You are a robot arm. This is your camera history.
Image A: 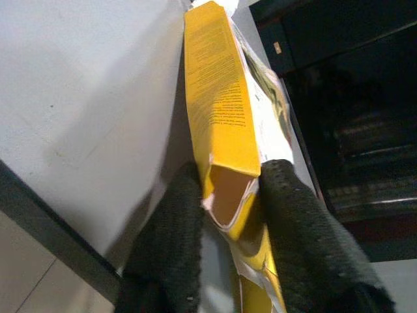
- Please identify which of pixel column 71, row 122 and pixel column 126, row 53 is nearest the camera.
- Pixel column 71, row 122.
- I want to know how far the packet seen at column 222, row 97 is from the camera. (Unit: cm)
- 12.1 cm.
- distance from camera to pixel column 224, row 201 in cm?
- 8.5 cm.
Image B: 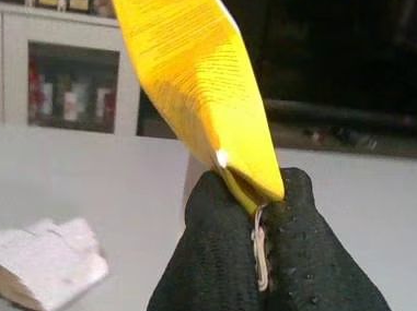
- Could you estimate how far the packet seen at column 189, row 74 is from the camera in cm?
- 10.5 cm.
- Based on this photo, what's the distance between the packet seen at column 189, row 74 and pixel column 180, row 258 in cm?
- 4.9 cm.
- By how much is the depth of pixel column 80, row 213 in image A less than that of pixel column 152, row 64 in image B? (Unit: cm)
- 4.0 cm.
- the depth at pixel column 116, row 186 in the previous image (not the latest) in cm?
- 9.4 cm.
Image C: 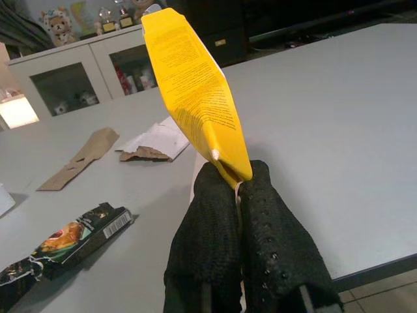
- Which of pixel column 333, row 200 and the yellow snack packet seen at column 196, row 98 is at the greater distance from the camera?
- Pixel column 333, row 200.
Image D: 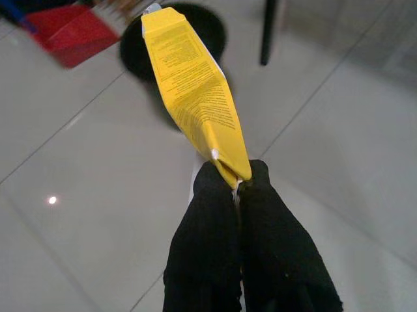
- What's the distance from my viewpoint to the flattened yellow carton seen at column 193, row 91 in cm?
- 13.0 cm.
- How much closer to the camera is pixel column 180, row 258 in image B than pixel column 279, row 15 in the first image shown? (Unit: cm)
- 95.4 cm.
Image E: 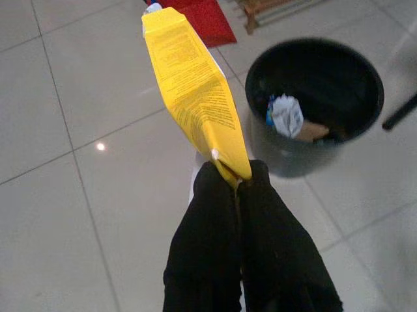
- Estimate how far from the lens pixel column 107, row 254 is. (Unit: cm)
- 67.9 cm.
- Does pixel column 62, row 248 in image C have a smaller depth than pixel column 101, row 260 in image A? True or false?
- False.
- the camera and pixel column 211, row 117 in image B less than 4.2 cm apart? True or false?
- False.
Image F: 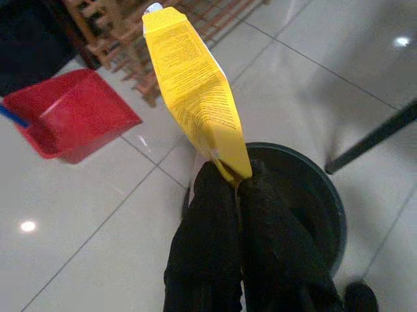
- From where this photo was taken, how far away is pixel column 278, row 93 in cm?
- 76.2 cm.
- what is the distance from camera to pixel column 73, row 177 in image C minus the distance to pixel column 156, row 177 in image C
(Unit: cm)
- 5.7 cm.
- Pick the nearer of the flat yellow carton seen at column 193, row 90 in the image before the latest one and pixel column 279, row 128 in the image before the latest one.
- The flat yellow carton seen at column 193, row 90 in the image before the latest one.
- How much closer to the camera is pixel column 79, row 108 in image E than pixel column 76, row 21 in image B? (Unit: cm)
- 23.3 cm.
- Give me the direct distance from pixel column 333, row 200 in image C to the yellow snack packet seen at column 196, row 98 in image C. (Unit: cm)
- 17.2 cm.
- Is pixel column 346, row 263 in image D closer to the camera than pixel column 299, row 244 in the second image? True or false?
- False.
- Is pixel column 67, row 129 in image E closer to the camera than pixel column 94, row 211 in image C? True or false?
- False.
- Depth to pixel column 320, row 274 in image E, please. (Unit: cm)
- 6.0 cm.
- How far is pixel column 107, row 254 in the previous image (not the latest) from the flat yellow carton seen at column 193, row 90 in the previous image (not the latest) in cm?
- 67.7 cm.
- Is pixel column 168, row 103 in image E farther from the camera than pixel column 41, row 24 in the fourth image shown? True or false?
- False.
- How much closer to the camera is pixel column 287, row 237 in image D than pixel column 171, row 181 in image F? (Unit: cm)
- 62.2 cm.
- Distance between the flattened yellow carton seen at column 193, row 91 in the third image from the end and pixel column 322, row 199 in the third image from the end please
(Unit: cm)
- 59.5 cm.
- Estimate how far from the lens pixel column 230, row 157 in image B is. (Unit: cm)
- 8.4 cm.
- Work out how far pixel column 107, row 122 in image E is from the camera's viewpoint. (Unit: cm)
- 82.1 cm.
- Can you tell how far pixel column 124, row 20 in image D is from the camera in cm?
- 96.2 cm.
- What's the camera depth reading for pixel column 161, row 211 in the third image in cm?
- 27.1 cm.
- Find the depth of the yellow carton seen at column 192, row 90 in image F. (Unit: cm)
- 13.1 cm.
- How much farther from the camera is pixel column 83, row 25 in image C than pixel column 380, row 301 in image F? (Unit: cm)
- 66.6 cm.
